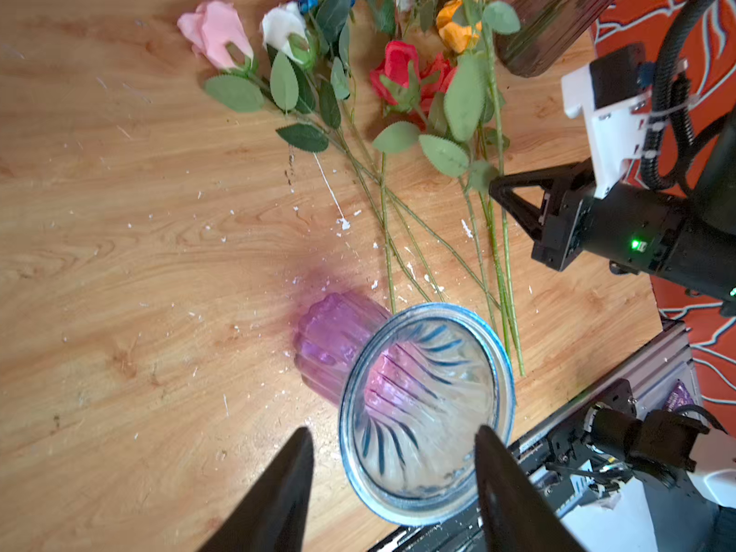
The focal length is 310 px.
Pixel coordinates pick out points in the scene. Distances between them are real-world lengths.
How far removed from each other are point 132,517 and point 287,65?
417 mm

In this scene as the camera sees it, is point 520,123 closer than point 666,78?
No

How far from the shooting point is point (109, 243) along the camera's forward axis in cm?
30.3

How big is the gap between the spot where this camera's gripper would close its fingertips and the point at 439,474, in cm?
9.1

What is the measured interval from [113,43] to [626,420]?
29.26 inches

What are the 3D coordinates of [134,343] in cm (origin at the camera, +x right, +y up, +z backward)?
(-21.4, -5.8, -30.7)

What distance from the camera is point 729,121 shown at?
0.147m

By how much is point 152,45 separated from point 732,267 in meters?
0.508

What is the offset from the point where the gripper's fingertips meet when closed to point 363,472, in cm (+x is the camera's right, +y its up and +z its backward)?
(-0.8, -3.8, -5.2)

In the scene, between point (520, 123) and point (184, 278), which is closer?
point (184, 278)

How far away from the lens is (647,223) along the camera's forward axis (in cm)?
20.8

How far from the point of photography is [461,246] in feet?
1.379

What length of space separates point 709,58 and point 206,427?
0.855 meters

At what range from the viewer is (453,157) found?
12.38 inches

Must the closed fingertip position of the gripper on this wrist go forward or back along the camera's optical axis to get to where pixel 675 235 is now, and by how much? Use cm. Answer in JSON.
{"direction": "forward", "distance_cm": 10.2}

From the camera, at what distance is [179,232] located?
0.319 meters

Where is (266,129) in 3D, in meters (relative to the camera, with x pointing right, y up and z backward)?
(-0.110, 0.151, -0.346)

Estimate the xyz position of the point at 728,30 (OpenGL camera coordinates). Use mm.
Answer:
(551, 351, -417)

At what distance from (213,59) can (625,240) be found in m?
0.391

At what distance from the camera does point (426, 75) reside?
36.5cm

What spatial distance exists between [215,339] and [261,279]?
2.74 inches

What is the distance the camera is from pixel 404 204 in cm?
39.5

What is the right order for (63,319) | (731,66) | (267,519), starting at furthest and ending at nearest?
(731,66), (63,319), (267,519)

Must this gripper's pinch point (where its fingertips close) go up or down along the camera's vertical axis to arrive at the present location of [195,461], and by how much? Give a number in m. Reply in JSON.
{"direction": "down", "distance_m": 0.120}

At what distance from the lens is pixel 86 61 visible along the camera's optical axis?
0.300 meters

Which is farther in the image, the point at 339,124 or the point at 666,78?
the point at 339,124

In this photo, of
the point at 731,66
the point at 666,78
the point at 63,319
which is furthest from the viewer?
the point at 731,66
